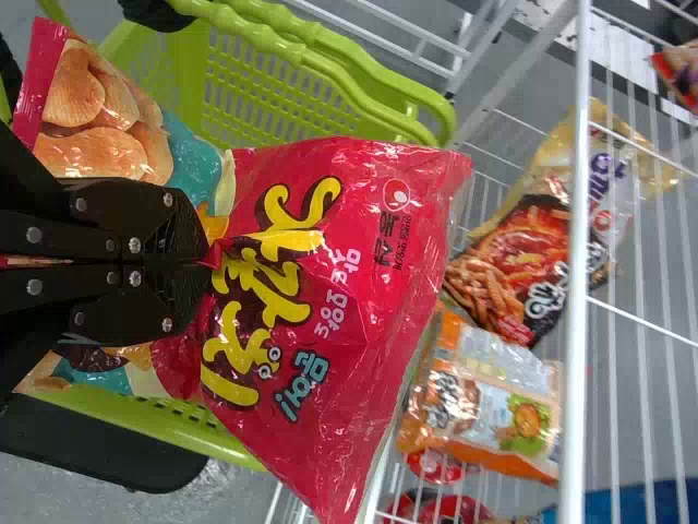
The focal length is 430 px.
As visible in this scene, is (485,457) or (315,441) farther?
(485,457)

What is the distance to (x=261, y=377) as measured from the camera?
17.2 centimetres

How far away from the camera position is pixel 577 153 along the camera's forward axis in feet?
1.06

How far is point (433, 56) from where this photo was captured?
169.5 cm

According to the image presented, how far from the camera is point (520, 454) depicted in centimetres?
47.0

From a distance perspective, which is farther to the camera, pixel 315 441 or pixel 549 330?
pixel 549 330

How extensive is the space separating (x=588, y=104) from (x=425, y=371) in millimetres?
305

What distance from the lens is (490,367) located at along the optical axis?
47.7 centimetres

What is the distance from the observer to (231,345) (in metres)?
0.18

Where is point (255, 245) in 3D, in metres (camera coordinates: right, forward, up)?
(-0.039, 0.171, 0.006)

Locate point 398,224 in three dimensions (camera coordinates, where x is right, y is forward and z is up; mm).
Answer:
(19, 180, 15)

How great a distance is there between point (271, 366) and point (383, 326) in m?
0.05

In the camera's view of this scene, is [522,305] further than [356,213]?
Yes

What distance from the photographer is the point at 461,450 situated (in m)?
0.47

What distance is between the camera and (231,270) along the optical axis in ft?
0.60

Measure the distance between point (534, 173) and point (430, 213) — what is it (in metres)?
0.43

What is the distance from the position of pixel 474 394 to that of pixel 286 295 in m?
0.36

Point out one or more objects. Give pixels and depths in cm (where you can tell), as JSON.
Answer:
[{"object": "green basket", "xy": [245, 94]}, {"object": "red Jagalchi snack", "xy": [371, 236], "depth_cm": 17.5}]
